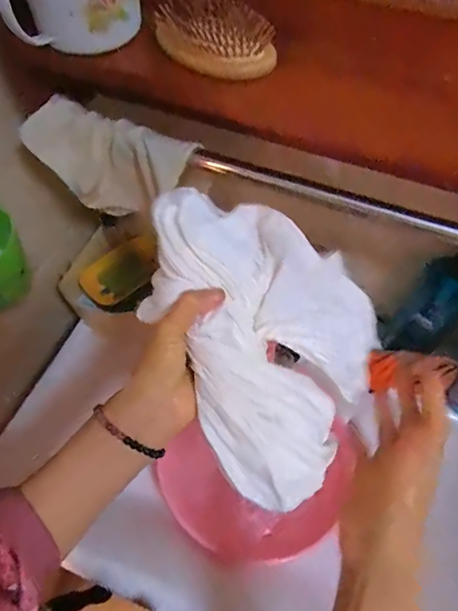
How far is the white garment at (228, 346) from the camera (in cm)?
36.0
